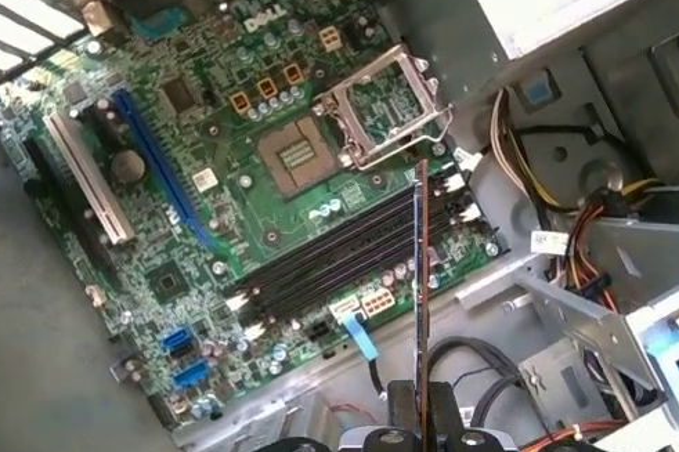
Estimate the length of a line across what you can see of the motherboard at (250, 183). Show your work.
Real size: about 24.7 cm
Endpoints: (78, 273), (433, 88)
Size in the image = sqrt((433 - 78)^2 + (273 - 88)^2) = 400 px
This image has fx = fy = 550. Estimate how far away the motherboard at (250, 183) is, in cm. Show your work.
Distance = focal length * real size / size in the image = 550 * 24.7 / 400 = 34.0 cm
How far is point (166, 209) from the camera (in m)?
0.34
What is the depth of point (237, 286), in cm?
32.8
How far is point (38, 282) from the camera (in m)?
0.31
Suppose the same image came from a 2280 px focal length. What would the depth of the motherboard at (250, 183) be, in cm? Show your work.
Distance = focal length * real size / size in the image = 2280 * 24.7 / 400 = 140.8 cm
